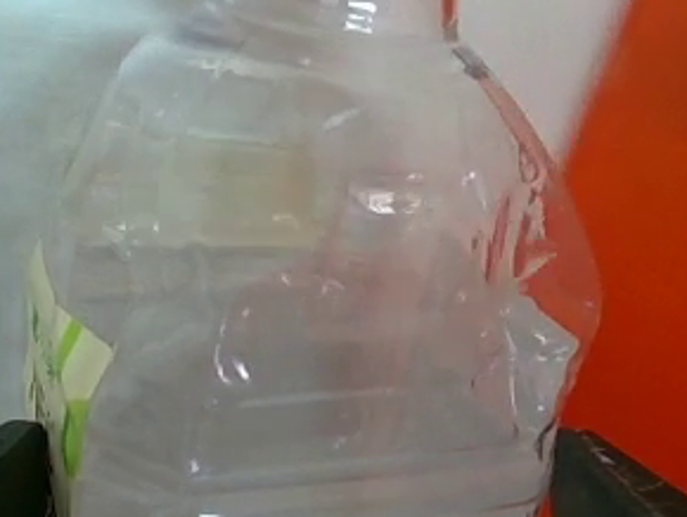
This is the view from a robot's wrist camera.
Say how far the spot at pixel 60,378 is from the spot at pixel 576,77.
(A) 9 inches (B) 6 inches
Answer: B
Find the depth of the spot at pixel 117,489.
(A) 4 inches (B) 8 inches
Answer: A
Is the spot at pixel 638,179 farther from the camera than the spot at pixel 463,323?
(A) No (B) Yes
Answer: B
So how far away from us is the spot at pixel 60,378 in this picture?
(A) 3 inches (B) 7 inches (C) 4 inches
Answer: C
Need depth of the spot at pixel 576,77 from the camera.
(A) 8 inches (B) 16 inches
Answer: A
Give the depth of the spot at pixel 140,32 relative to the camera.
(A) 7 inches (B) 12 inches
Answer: A
